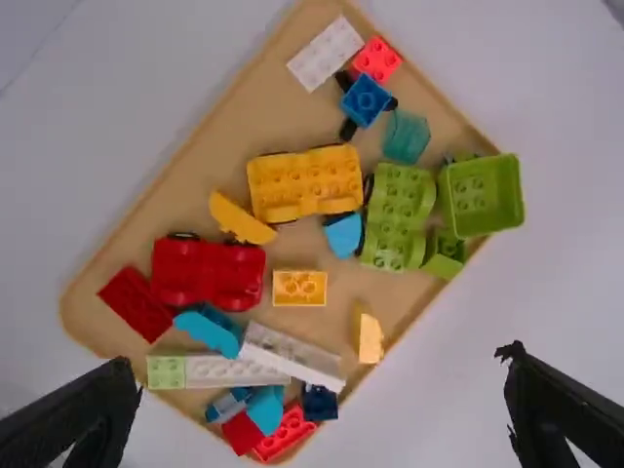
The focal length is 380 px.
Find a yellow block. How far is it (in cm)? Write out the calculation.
Pixel: (235, 219)
Opposite edges: (209, 203), (266, 243)
Apparent size = sqrt((266 - 209)^2 + (243 - 203)^2) = 70 px
Real size ≈ 5.7 cm
Depth = focal length * real size / apparent size = 380 * 5.7 / 70 = 30.9 cm
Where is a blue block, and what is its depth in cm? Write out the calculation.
Pixel: (363, 102)
Opposite edges: (350, 117), (377, 85)
Apparent size = sqrt((377 - 350)^2 + (117 - 85)^2) = 42 px
Real size ≈ 3.5 cm
Depth = focal length * real size / apparent size = 380 * 3.5 / 42 = 31.7 cm
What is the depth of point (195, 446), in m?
0.377
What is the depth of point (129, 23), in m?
0.317
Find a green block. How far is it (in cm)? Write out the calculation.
Pixel: (480, 189)
Opposite edges: (441, 203), (520, 189)
Apparent size = sqrt((520 - 441)^2 + (203 - 189)^2) = 80 px
Real size ≈ 6.9 cm
Depth = focal length * real size / apparent size = 380 * 6.9 / 80 = 32.8 cm
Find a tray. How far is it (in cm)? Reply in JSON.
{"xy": [265, 114], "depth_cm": 33.3}
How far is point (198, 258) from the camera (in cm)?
32.0
